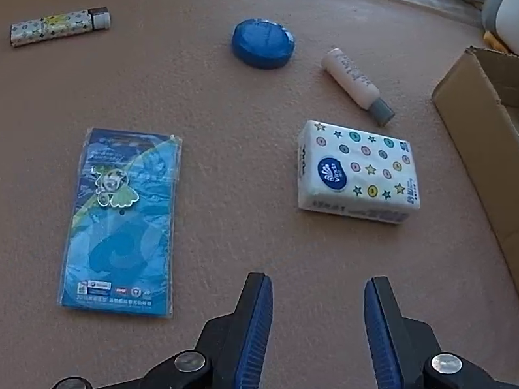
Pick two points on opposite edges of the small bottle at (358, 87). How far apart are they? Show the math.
True size ≈ 7.3 cm
Endpoints: (327, 53), (389, 119)
Apparent size = sqrt((389 - 327)^2 + (119 - 53)^2) = 91 px
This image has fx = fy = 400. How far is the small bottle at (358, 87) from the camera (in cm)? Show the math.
Depth = focal length * true size / apparent size = 400 * 7.3 / 91 = 32.1 cm
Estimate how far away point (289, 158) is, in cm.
26.5
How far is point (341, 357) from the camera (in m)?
0.206
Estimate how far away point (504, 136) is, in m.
0.278
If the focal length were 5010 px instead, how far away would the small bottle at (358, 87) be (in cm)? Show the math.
Depth = focal length * true size / apparent size = 5010 * 7.3 / 91 = 401.9 cm
